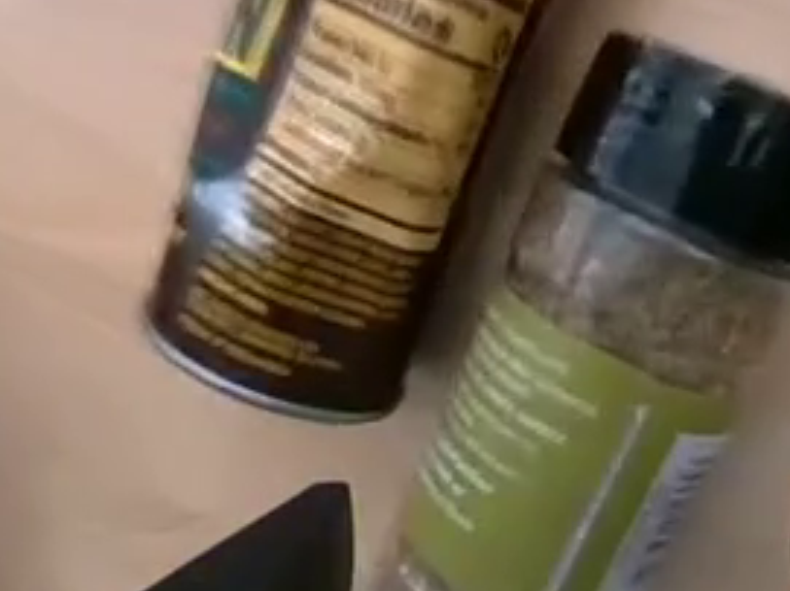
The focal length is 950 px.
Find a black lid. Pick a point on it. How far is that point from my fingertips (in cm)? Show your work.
Where the fingertips would meet: at (589, 528), depth ≈ 10.9 cm
Black lid: at (715, 152), depth ≈ 12.8 cm
Forward = object depth - fingertip depth = 12.8 - 10.9 = 1.9 cm
Right of the fingertips ≈ 1.9 cm
Down from the fingertips ≈ -4.8 cm
Total distance = √(forward² + right² + down²) = √(1.9² + 1.9² + (-4.8)²) = 5.5 cm
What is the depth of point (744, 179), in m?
0.13
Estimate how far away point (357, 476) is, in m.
0.20
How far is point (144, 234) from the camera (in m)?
0.21
